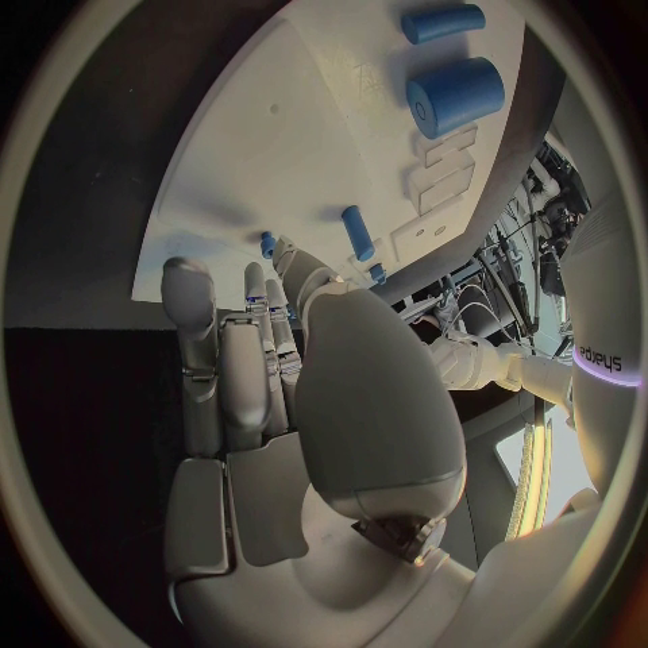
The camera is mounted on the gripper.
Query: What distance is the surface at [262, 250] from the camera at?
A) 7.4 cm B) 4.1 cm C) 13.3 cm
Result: C
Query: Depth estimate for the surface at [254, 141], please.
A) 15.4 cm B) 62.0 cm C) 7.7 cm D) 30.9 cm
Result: C
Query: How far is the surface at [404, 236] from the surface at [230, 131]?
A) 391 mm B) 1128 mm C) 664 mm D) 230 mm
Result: D
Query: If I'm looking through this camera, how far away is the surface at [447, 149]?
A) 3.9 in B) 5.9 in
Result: A
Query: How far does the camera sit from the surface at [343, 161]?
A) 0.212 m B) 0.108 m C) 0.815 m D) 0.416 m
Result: B
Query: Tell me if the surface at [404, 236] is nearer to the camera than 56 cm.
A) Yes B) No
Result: A
